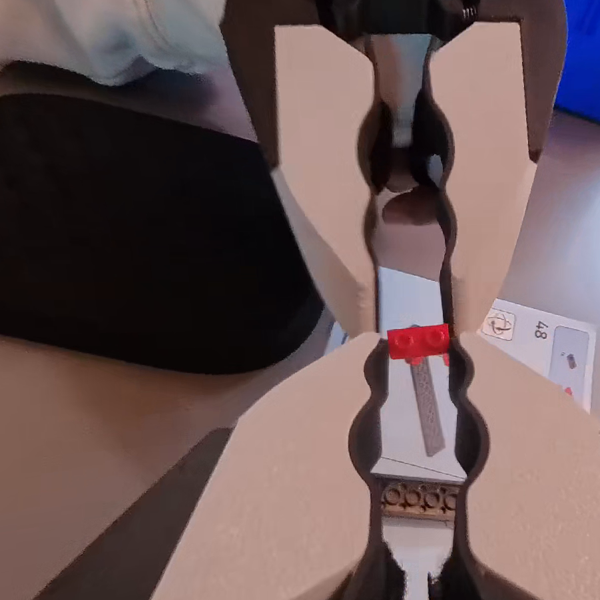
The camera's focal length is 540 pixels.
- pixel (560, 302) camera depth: 10in.
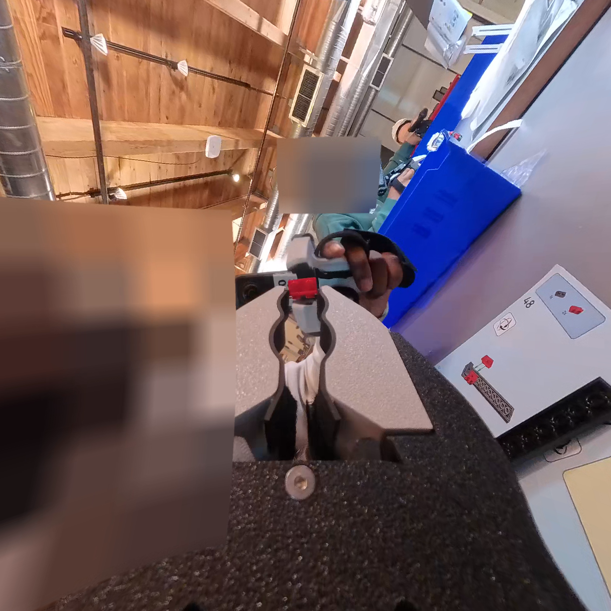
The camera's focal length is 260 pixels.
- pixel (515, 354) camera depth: 7in.
